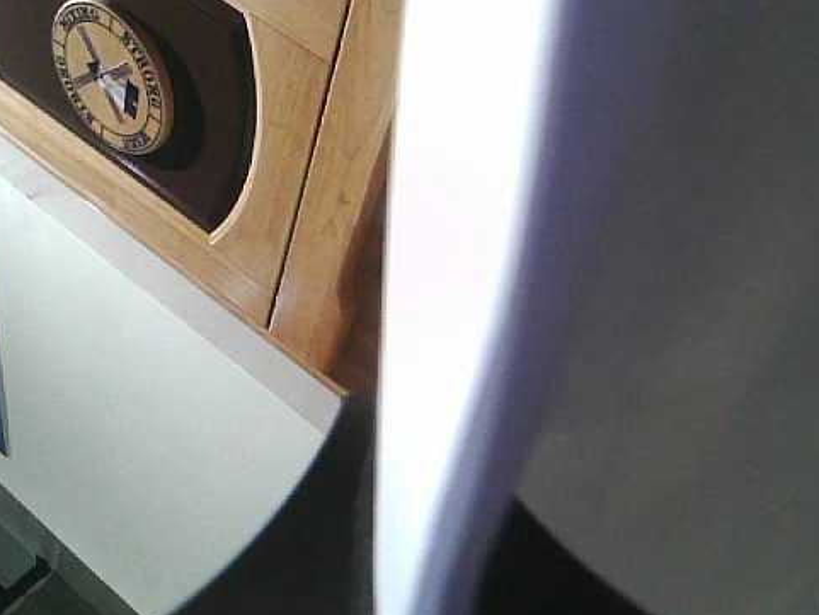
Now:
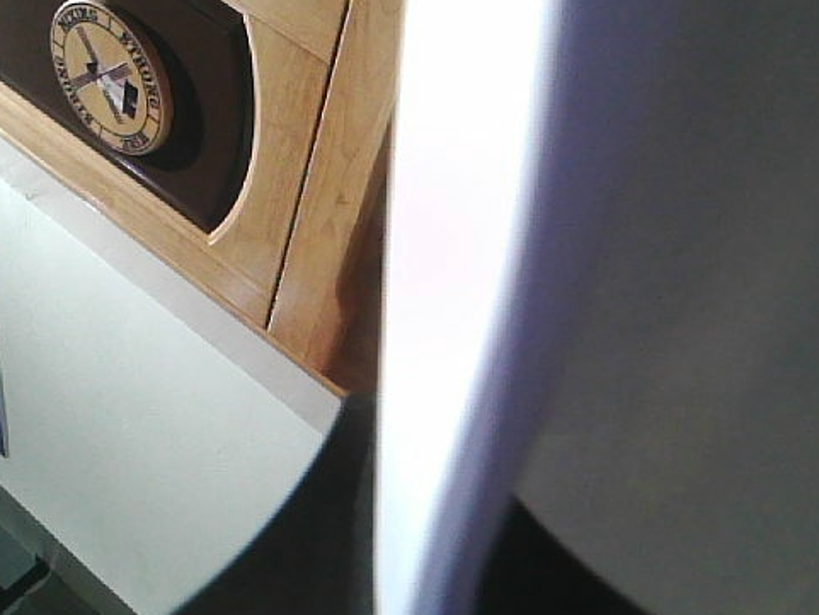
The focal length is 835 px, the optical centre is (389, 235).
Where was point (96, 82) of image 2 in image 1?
[97, 82]
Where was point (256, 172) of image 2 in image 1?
[257, 172]
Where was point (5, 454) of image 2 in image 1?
[6, 452]
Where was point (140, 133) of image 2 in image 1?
[141, 133]
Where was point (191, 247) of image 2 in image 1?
[192, 247]
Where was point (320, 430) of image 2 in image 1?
[321, 429]
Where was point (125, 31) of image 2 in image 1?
[126, 31]
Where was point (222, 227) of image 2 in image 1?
[223, 226]
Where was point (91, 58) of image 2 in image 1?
[92, 58]
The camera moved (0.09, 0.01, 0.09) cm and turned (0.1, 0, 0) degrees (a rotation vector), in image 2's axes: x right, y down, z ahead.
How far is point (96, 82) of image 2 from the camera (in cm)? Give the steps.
In image 1: (97, 82)
Lens distortion: small
Without the rotation = (97, 82) rotated by (-0.1, 0, 0) degrees = (97, 84)
Parallax in y = 84 - 82 = 2 px, too small to triangulate
Depth by eye ≈ 86.6 cm
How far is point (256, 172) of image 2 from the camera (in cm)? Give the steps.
In image 1: (257, 172)
Lens distortion: small
Without the rotation = (257, 172) rotated by (-0.1, 0, 0) degrees = (257, 173)
Parallax in x = 257 - 256 = 1 px, too small to triangulate
Depth by eye ≈ 79.6 cm
